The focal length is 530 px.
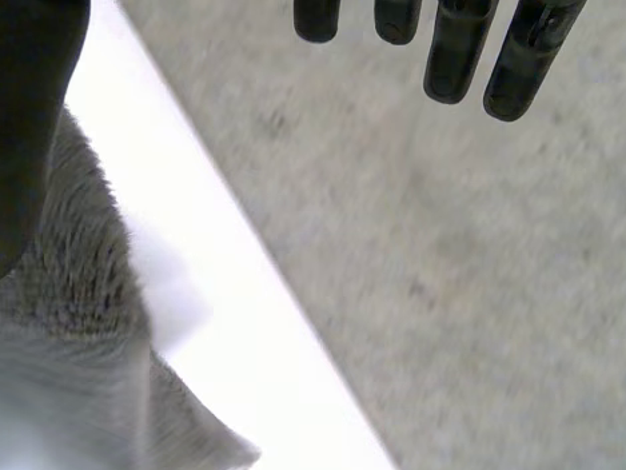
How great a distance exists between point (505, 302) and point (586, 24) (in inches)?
9.67

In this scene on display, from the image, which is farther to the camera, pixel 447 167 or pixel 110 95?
pixel 447 167

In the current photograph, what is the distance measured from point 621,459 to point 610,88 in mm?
325

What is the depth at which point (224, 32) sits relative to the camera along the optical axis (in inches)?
19.64

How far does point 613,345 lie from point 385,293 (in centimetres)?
20.2

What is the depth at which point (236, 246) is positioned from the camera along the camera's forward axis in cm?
45.6

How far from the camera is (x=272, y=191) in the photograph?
1.666 feet

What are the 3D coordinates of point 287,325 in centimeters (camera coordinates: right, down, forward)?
(-2.2, 7.8, 45.9)

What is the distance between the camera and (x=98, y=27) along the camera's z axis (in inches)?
16.91

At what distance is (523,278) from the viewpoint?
0.474 m

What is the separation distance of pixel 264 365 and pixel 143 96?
0.243 m

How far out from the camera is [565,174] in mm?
457

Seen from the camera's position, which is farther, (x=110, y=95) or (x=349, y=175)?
(x=349, y=175)

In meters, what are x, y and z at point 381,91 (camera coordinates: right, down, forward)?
(0.062, -0.130, 0.479)

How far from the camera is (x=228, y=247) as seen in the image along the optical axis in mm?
439

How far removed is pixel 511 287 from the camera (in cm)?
47.7

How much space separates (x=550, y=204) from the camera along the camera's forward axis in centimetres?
46.3

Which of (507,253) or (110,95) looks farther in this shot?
(507,253)

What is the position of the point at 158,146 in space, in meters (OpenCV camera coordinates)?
(-0.123, -0.071, 0.413)

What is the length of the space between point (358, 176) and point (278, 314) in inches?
5.78

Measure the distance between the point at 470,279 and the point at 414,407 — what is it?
135 millimetres
